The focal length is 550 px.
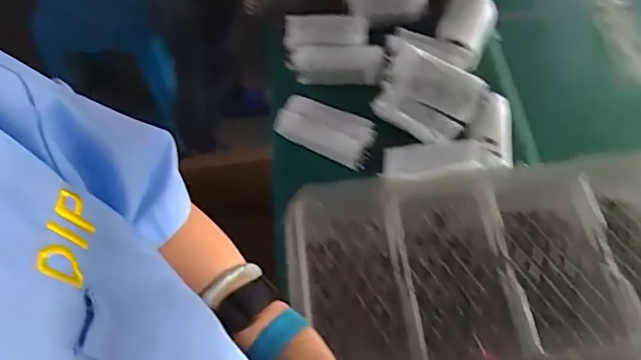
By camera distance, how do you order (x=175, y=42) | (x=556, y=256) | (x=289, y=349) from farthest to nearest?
(x=175, y=42) → (x=556, y=256) → (x=289, y=349)

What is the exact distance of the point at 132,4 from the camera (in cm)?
128.9

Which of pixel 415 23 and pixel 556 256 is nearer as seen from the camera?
pixel 556 256

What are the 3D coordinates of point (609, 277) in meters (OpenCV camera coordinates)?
(0.264, 0.089, 0.502)

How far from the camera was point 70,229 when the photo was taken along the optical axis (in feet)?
0.800

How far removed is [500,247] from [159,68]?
44.00 inches

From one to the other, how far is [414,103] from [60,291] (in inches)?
23.13

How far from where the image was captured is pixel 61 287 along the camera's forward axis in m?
0.223

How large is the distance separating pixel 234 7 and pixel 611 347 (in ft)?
2.444

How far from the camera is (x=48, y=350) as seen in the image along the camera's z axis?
0.662ft

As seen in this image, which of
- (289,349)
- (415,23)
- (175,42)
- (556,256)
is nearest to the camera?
(289,349)

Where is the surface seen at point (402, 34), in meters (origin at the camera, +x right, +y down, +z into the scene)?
(0.120, -0.212, 0.802)

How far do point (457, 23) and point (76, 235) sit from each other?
77.8cm

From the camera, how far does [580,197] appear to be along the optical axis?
1.750 feet

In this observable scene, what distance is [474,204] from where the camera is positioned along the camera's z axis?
55.1cm

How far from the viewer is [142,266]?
282mm

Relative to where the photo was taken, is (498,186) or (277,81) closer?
(498,186)

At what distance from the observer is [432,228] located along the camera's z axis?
0.554 m

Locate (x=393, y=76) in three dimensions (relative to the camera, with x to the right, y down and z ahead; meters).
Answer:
(0.098, -0.139, 0.736)

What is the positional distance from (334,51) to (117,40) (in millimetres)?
800

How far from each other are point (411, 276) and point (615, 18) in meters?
0.688

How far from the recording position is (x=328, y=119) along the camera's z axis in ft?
2.423

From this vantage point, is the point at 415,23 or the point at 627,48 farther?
the point at 627,48
